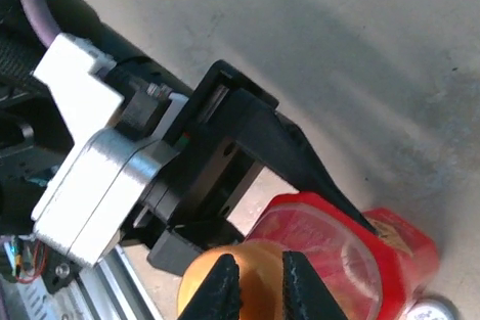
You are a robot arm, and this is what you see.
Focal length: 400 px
The gripper lines up with the red bottle by moving to the right.
Pushing the red bottle to the white cap @ <430, 318> moves it, in depth from the camera, farther
Horizontal direction the white cap @ <430, 318> must be moved in the image to align with the gripper: left.
